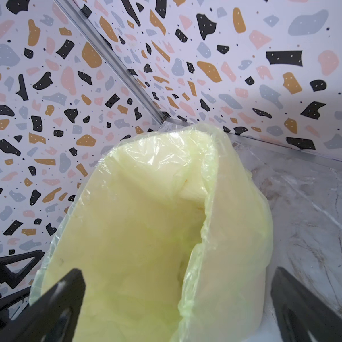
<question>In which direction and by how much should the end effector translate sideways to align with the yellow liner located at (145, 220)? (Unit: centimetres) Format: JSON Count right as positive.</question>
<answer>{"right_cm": -5.2}</answer>
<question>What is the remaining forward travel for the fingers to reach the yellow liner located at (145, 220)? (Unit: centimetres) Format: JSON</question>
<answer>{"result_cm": 19.8}</answer>
